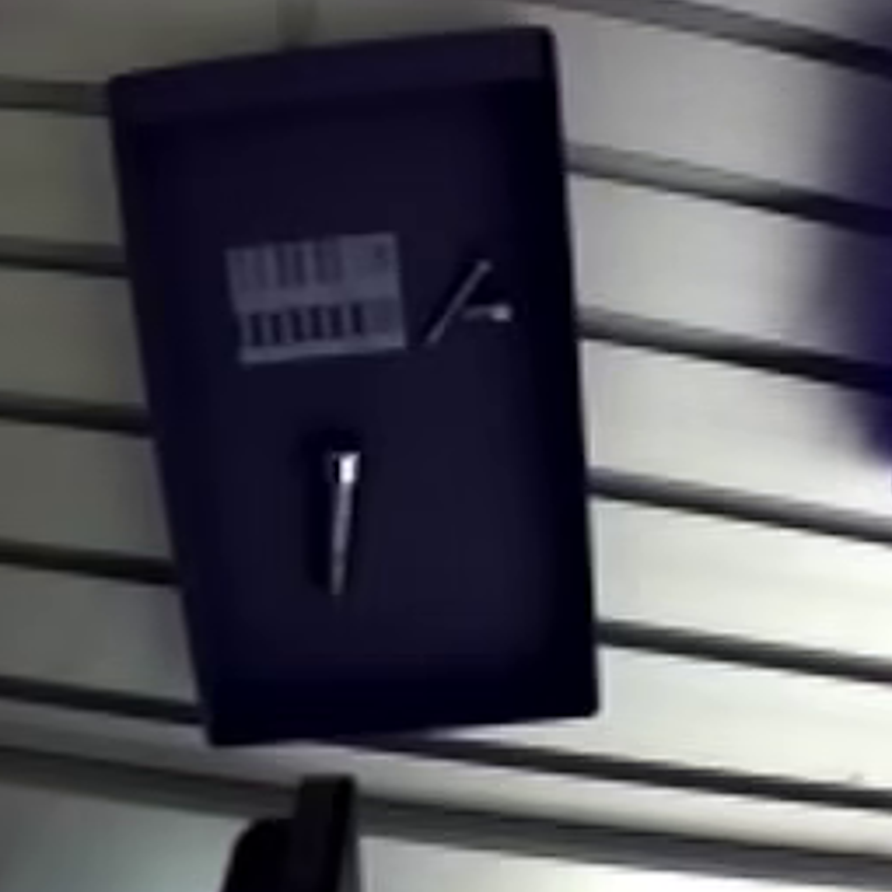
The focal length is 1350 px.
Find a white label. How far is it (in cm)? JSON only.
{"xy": [316, 306], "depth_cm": 39.3}
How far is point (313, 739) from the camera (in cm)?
42.7
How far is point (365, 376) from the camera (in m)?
0.402
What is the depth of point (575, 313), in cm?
36.9
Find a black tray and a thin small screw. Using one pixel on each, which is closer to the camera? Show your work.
Black tray: pixel (407, 645), depth ≈ 43.7 cm
Thin small screw: pixel (456, 306), depth ≈ 38.9 cm
Comparison: 38.9 < 43.7
Closer to the camera: thin small screw
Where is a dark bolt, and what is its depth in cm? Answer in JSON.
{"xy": [337, 515], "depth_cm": 40.8}
